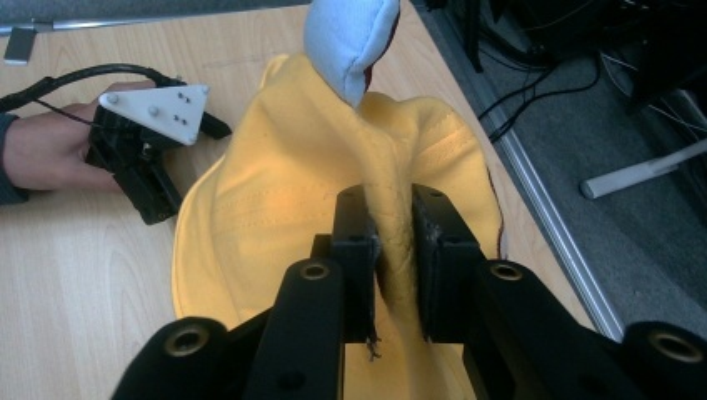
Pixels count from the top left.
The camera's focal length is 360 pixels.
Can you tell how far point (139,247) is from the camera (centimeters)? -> Point (139,247) lies at roughly 35.5 cm from the camera.
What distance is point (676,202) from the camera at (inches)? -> Point (676,202) lies at roughly 56.2 in from the camera.
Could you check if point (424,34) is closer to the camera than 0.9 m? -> Yes.
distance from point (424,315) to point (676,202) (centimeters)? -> The estimated distance from point (676,202) to point (424,315) is 184.5 cm.
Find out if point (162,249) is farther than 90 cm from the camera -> No.
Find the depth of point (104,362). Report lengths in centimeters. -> In this image, the depth of point (104,362) is roughly 31.6 cm.
